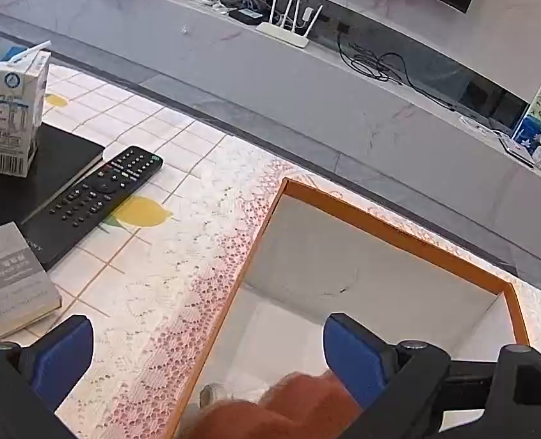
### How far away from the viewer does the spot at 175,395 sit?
I'd say 310 millimeters.

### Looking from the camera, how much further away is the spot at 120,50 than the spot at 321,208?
Roughly 1453 millimeters.

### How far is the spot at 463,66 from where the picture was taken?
Approximately 1770 millimeters.

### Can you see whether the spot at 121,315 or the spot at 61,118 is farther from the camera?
The spot at 61,118 is deeper.

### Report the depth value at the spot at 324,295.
I'd estimate 401 millimeters.

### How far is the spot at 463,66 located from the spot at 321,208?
The distance is about 1708 millimeters.

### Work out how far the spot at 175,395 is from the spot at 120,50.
About 1799 millimeters apart.

